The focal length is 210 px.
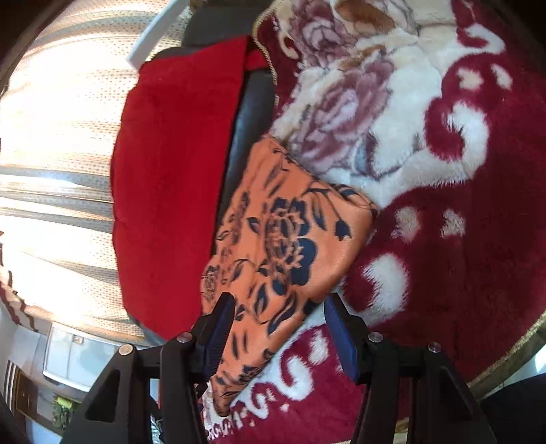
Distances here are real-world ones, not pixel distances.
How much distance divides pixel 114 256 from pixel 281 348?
119.7cm

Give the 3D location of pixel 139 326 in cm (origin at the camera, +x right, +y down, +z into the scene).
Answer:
(-83.1, 52.7, 100.8)

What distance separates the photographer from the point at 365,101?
0.399 ft

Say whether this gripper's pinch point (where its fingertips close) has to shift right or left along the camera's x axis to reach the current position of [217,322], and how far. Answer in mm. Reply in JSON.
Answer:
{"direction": "left", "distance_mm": 29}

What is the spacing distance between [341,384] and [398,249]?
0.09 meters

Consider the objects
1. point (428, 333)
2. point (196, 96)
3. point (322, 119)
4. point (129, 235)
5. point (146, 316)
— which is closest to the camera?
point (428, 333)

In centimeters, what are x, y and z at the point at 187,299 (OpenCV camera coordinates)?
(-33.2, 22.4, 72.4)

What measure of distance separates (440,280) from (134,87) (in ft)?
2.54

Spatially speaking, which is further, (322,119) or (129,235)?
(129,235)

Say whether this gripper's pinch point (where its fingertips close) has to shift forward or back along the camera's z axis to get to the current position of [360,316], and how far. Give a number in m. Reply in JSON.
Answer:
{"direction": "back", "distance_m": 0.024}

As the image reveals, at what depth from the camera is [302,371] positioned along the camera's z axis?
0.451 ft

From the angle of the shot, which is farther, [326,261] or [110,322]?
[110,322]

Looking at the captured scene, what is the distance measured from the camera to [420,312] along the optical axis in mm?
74

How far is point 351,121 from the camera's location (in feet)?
0.44

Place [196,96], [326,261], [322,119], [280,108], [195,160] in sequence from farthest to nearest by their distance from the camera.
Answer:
[195,160]
[196,96]
[280,108]
[322,119]
[326,261]

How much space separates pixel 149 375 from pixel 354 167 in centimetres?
16.1

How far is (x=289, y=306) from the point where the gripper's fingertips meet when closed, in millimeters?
17

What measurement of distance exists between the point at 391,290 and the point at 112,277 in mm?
1400

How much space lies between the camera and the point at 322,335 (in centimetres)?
12.8

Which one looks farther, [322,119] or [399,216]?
[322,119]

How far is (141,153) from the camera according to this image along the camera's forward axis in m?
0.52

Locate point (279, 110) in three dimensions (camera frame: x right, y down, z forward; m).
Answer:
(0.008, -0.240, 0.336)

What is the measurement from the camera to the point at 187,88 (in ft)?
1.27

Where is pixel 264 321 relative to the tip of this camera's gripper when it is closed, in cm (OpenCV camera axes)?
(-1.0, 2.9, 3.1)

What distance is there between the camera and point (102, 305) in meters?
1.03

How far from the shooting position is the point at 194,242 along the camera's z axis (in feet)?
1.97

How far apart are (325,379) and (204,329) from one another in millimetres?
91
